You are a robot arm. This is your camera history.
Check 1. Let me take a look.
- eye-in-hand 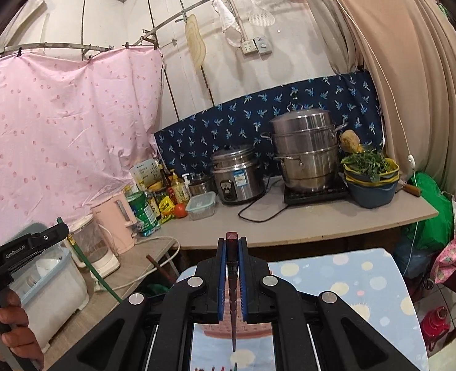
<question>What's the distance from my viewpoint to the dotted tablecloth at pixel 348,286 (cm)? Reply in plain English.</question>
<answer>Its depth is about 34.7 centimeters.</answer>
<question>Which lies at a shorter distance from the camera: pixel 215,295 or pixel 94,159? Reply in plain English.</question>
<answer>Pixel 215,295 is nearer the lens.</answer>
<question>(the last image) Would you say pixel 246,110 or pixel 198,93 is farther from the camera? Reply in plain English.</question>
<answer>That would be pixel 198,93.</answer>
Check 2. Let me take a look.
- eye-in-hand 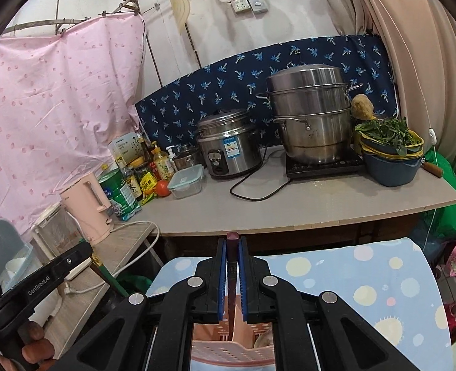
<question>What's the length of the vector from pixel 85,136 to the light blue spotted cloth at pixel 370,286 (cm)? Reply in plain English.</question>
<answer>Around 119.0 centimeters.</answer>
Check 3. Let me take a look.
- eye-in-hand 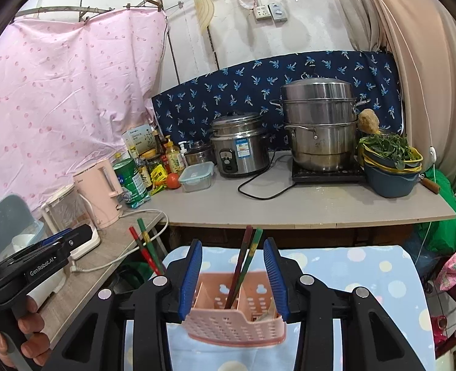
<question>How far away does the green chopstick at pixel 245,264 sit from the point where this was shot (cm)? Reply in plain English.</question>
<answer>23.4 centimeters or so.</answer>
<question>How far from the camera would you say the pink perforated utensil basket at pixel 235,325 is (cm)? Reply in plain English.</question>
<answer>Estimated at 20.9 centimeters.</answer>
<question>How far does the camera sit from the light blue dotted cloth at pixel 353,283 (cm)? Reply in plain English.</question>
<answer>I'd estimate 29.3 centimeters.</answer>
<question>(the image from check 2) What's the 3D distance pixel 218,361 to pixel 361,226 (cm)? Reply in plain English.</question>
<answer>Just about 58.9 centimeters.</answer>
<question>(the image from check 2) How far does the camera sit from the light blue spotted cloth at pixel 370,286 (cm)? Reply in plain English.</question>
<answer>Around 24.6 centimeters.</answer>
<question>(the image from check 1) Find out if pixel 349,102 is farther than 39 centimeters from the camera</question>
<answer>yes</answer>
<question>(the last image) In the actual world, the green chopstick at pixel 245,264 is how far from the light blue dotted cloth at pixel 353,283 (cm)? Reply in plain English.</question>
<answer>Approximately 26.5 centimeters.</answer>
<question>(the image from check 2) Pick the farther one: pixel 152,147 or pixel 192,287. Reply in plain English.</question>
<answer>Pixel 152,147, by depth.</answer>
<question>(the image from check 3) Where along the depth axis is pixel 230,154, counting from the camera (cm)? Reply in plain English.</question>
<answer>It's about 78.0 centimeters away.</answer>
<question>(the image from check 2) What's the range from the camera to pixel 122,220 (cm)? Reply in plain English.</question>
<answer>Roughly 74.1 centimeters.</answer>
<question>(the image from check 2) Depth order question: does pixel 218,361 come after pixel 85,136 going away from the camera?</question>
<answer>no</answer>
